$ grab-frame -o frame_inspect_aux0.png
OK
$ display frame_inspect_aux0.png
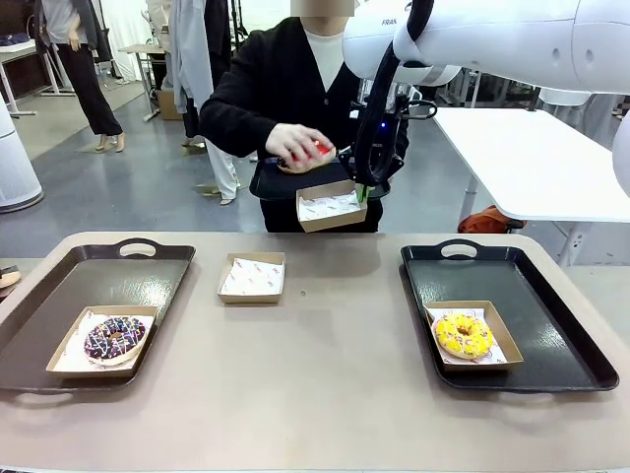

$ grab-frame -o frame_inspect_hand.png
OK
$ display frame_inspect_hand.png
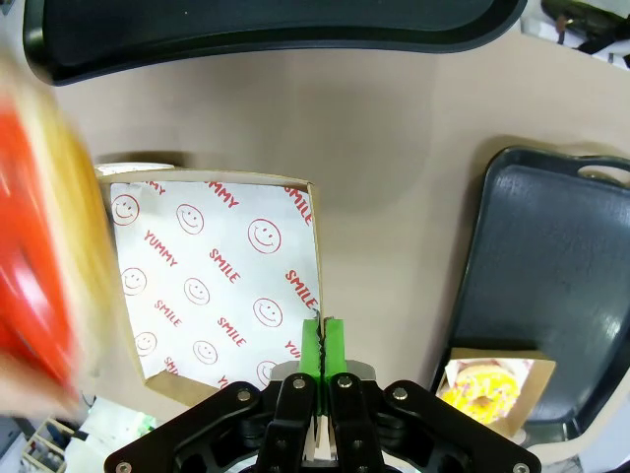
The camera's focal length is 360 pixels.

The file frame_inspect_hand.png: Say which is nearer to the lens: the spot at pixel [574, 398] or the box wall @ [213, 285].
box wall @ [213, 285]
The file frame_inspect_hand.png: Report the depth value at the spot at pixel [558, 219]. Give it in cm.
28.9
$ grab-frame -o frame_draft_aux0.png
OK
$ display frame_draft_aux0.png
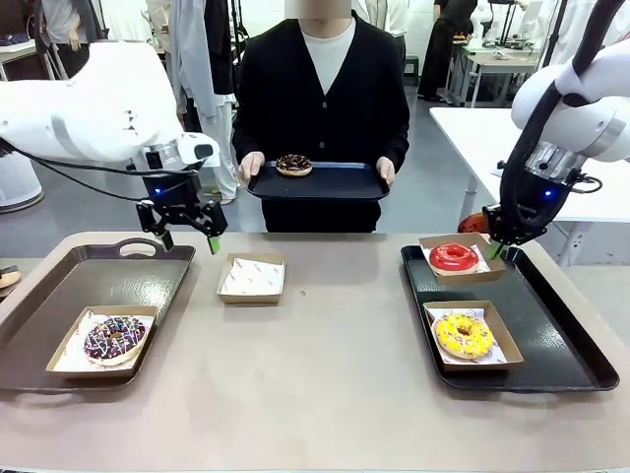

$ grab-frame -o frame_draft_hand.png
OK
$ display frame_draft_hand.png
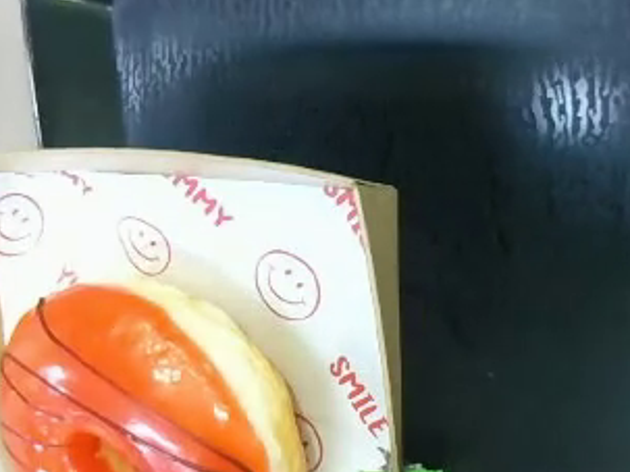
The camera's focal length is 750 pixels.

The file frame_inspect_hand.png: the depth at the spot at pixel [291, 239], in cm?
14.7
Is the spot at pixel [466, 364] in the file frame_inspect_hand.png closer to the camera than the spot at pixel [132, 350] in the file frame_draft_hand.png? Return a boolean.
false
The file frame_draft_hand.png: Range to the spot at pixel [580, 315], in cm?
21.6
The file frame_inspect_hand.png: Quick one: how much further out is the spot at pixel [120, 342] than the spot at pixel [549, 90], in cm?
22.2
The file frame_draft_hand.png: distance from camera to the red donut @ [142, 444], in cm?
15.1
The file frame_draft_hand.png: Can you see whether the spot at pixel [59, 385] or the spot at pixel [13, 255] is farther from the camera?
spot at pixel [13, 255]
